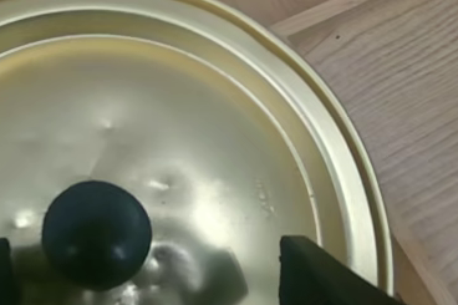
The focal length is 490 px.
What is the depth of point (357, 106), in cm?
23.2
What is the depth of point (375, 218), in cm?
14.7
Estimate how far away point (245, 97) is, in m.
0.16
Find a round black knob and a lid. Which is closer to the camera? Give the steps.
Round black knob: pixel (97, 234), depth: about 10.7 cm
Lid: pixel (200, 150), depth: about 14.7 cm
Depths: 10.7 < 14.7
Answer: round black knob
